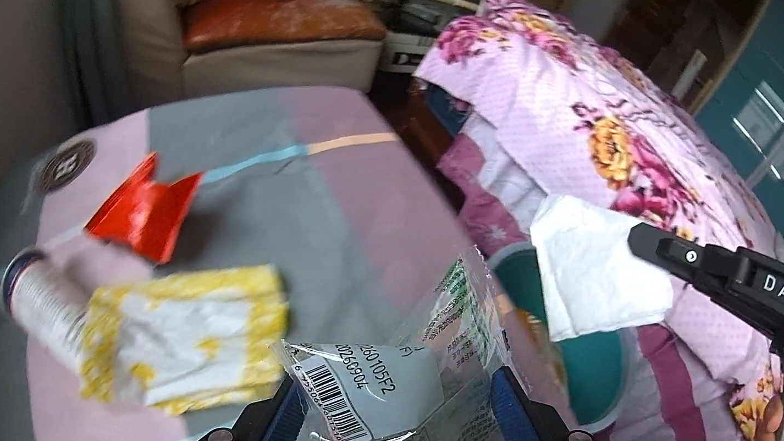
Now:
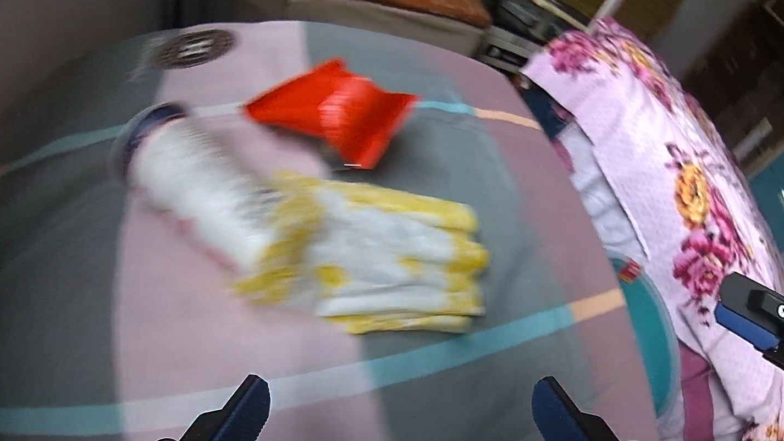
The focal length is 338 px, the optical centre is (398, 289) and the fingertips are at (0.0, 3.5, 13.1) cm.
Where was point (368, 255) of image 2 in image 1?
[169, 347]
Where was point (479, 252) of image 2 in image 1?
[274, 316]
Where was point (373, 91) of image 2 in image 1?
[162, 189]
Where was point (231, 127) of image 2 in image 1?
[80, 249]
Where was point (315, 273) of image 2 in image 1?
[130, 372]
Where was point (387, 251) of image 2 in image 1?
[185, 338]
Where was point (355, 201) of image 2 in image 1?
[155, 299]
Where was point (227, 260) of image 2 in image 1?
[73, 374]
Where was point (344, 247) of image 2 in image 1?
[147, 345]
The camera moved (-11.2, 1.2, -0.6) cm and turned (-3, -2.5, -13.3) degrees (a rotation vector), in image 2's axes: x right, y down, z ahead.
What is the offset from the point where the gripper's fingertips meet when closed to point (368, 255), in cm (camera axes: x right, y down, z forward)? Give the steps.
Same point in image 1: (169, 347)
Lens distortion: too large to triangulate
Estimated depth: about 16.9 cm
Right of the camera = (x - centre x) * depth / focal length = (368 - 398) * 16.9 / 338 = -1.5 cm
Down from the camera = (y - centre y) * depth / focal length = (255 - 289) * 16.9 / 338 = -1.7 cm
From the fingertips = (right, down, depth) - fingertips = (-1.5, -1.7, 16.9) - (0.0, 3.5, 13.1) = (-1.5, -5.2, 3.8) cm
Would closing now pinch that exact spot? no
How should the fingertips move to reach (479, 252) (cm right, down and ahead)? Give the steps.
Same point in image 1: (274, 316)
Lens distortion: small
Without the rotation = (274, 316) rotated by (3, 2.5, 13.3) degrees = (290, 271)
Disparity in x = 290 - 479 = -189 px
Pixels from centre = 290 - 398 = -108 px
Depth = (focal length * move right - pixels from centre * move ahead) / disparity = (338 * (-11.2) - (-108) * (-0.6)) / (-189) = (-3785.6 - 64.8) / (-189) = -3850.4 / (-189) = 20.4 cm
Right of the camera = (x - centre x) * depth / focal length = (479 - 398) * 20.4 / 338 = 4.9 cm
Down from the camera = (y - centre y) * depth / focal length = (252 - 289) * 20.4 / 338 = -2.2 cm
From the fingertips = (right, down, depth) - fingertips = (4.9, -2.2, 20.4) - (0.0, 3.5, 13.1) = (4.9, -5.7, 7.3) cm
Would closing now pinch that exact spot? no
